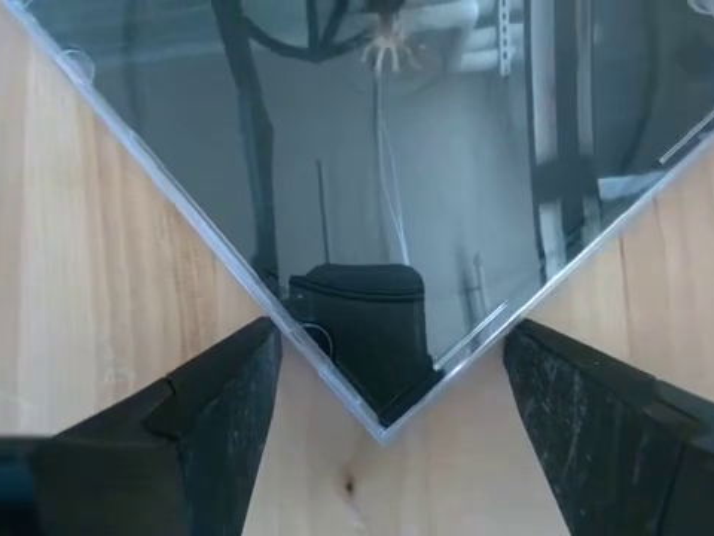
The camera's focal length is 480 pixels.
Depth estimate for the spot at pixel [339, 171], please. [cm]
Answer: 11.4 cm
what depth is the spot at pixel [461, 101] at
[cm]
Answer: 11.6 cm
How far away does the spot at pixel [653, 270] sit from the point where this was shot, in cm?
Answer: 11.0 cm
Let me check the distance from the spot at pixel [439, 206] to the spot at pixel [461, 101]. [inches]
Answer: 1.0 in
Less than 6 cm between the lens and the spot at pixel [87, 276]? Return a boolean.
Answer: False
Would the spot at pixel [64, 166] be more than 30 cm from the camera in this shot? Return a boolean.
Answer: False
